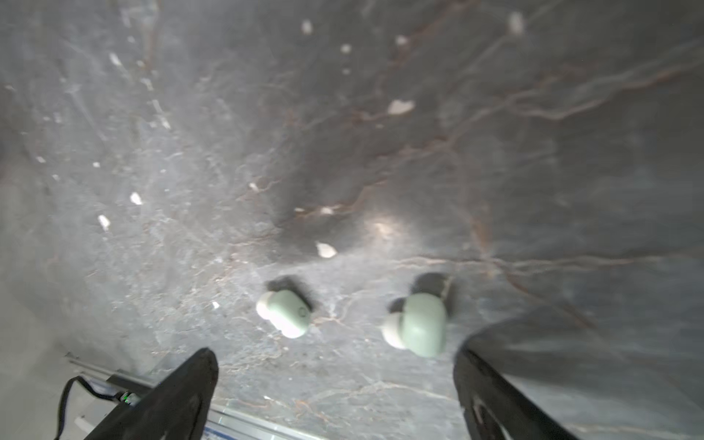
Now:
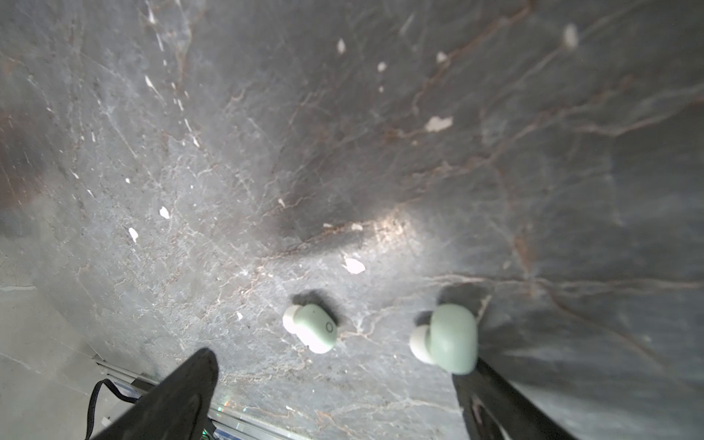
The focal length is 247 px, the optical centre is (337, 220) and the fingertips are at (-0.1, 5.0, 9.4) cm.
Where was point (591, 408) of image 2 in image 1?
[543, 381]
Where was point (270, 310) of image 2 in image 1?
[245, 298]
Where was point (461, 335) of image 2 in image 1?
[432, 321]
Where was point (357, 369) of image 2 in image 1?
[332, 355]
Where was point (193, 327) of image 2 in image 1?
[168, 319]
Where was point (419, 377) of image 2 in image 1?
[390, 360]
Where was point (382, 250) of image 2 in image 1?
[352, 233]
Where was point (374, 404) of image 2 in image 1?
[348, 389]
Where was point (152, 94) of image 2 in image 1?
[119, 73]
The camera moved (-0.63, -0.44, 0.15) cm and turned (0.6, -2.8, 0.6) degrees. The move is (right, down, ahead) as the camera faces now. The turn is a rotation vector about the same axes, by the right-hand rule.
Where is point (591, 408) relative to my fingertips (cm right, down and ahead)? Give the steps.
Same point in image 1: (543, 381)
Lens distortion: small
Corrected for the turn = (543, 381) rotated by (-0.6, 2.8, -0.6) degrees = (568, 390)
Shift in x = 568 - 591 = -23 px
Pixels from centre = 568 - 337 = 231 px
Depth = (focal length · move right - pixels from centre · move ahead) / shift = (247 · (-0.63) - 231 · 0.15) / (-23) = (-155.61 - 34.65) / (-23) = -190.26 / (-23) = 8.3 cm
Right of the camera ≈ 8.6 cm
Down from the camera ≈ 5.9 cm
From the fingertips = (right, down, depth) - fingertips = (8.6, 5.9, 8.3) - (-0.1, 5.0, 9.4) = (8.7, 0.9, -1.1) cm
Is that point where the fingertips would close? no
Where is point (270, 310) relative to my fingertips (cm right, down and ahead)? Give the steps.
Same point in image 1: (245, 298)
Lens distortion: small
Corrected for the turn = (245, 298) rotated by (-0.6, 2.8, -0.6) degrees = (259, 300)
Shift in x = 259 - 270 = -11 px
Pixels from centre = 259 - 337 = -78 px
Depth = (focal length · move right - pixels from centre · move ahead) / shift = (247 · (-0.63) - (-78) · 0.15) / (-11) = (-155.61 - (-11.7)) / (-11) = -143.91 / (-11) = 13.1 cm
Right of the camera ≈ -3.6 cm
Down from the camera ≈ 4.5 cm
From the fingertips = (right, down, depth) - fingertips = (-3.6, 4.5, 13.1) - (-0.1, 5.0, 9.4) = (-3.5, -0.5, 3.7) cm
Is that point where the fingertips would close? no
